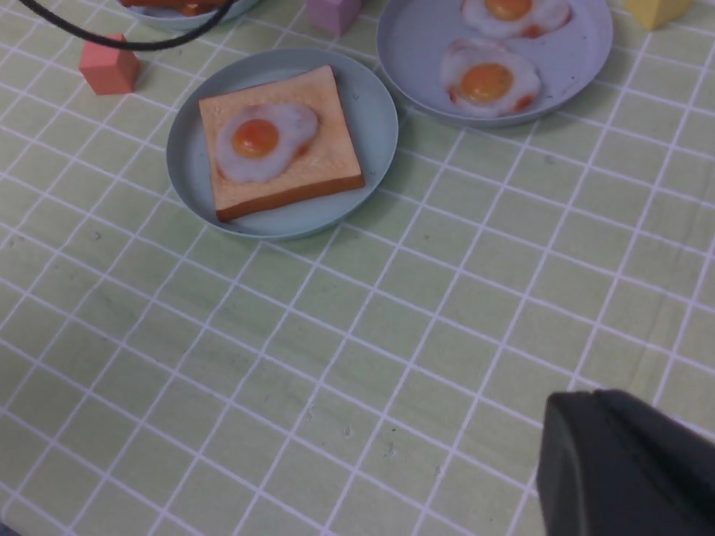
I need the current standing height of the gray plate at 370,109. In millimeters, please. It stands 16 millimetres high.
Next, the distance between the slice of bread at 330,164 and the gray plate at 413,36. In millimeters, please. approx 156 millimetres
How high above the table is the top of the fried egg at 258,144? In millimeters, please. Its top is 27 millimetres up.
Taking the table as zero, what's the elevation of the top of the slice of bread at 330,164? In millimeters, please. Its top is 20 millimetres up.
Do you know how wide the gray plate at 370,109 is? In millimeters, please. Roughly 185 millimetres.
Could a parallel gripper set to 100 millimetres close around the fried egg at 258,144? yes
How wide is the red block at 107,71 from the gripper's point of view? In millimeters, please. I'd say 49 millimetres.
